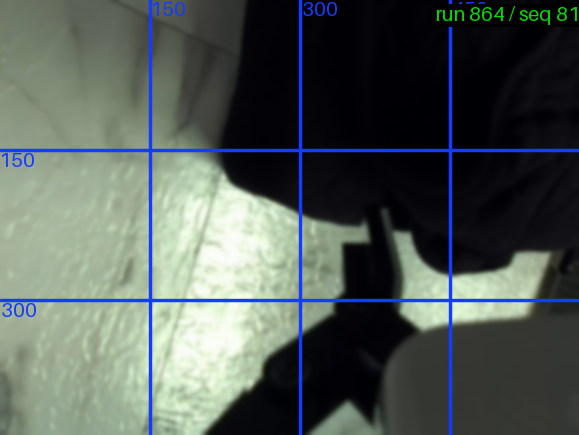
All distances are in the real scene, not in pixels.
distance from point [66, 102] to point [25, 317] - 92 millimeters
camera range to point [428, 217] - 160 millimeters
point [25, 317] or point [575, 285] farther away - point [575, 285]
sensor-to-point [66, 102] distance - 178 millimeters
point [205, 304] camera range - 228 millimeters
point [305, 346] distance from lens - 97 millimeters
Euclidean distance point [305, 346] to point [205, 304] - 141 millimeters
